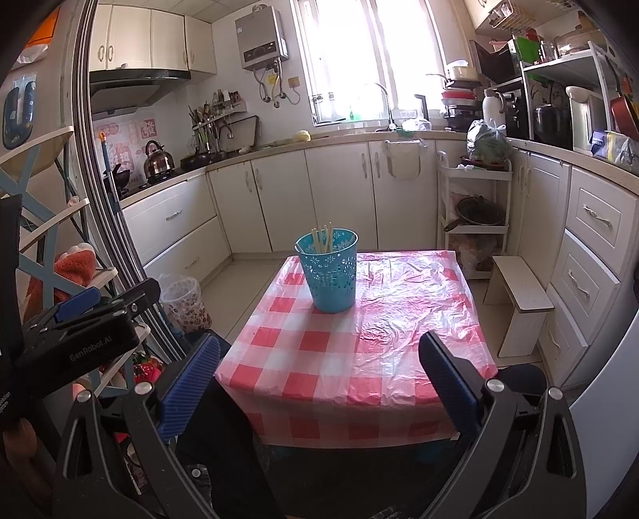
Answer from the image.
Query: Measure how much further back point (444, 228) is relative to point (362, 266). A rough figure will do. Write numbers in words.
Result: thirty-two centimetres
Query: Measure how much further back point (178, 122) is relative to point (257, 440). A rough figure will do. Write numbers in words.
Result: one hundred twenty-nine centimetres
Query: Measure how much further back point (447, 223) is relative to point (346, 270). A rough figure will do. Write numbers in words.
Result: fifty-nine centimetres
Query: Checking: how far is point (281, 377) from my camera right now? A rough figure will do. Write numbers in words.
Result: forty-one centimetres
Query: Based on this photo, what's the distance between point (447, 223) and point (281, 377)? A rough figure will do. Write numbers in words.
Result: one hundred seven centimetres
Query: Point (178, 122) from point (444, 228), distance? A rough figure will do. Write numbers in words.
Result: two hundred thirty-one centimetres
Query: Distance between point (346, 270) and point (362, 266) please
A rough figure will do. Write numbers in words.
Result: twenty-one centimetres
